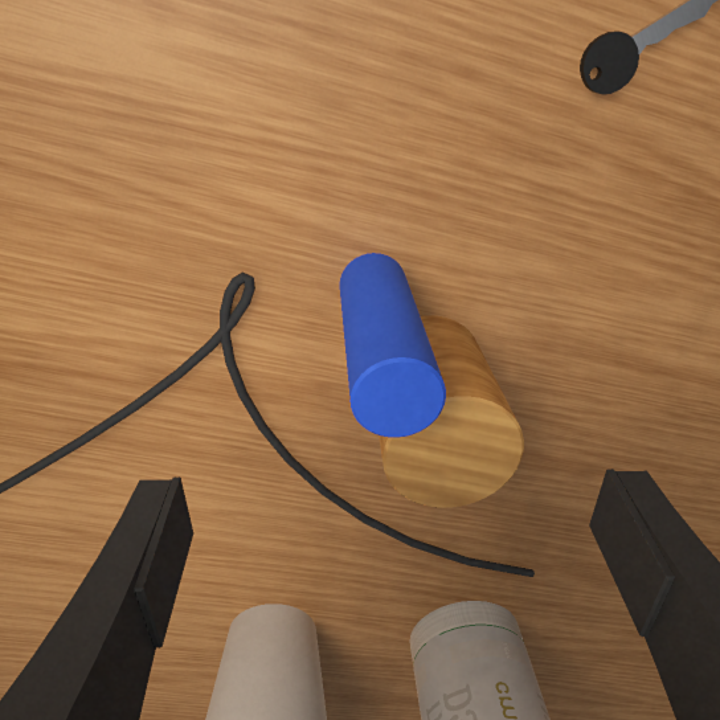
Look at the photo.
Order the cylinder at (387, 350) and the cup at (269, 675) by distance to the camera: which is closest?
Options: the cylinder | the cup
the cylinder
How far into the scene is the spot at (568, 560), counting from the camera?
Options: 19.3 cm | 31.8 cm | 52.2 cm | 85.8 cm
31.8 cm
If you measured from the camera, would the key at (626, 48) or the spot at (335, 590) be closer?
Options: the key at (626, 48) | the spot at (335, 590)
the key at (626, 48)
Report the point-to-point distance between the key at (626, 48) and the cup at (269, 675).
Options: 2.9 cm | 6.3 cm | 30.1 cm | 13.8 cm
30.1 cm
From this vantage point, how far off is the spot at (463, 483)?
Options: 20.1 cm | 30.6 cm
20.1 cm
